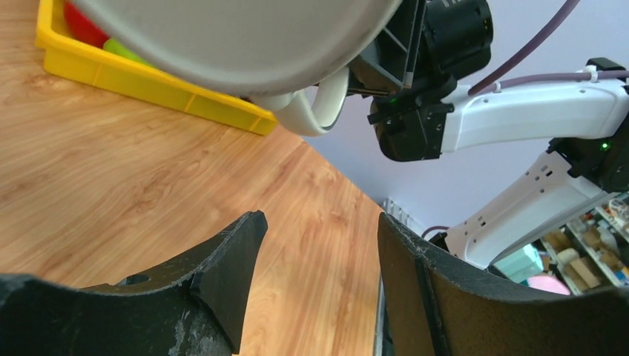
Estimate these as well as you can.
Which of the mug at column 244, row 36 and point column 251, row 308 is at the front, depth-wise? Going with the mug at column 244, row 36.
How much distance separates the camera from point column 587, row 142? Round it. Depth: 35 centimeters.
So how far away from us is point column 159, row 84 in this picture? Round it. Close to 45 centimeters.
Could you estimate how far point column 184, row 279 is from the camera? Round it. Looks like 7 centimeters.
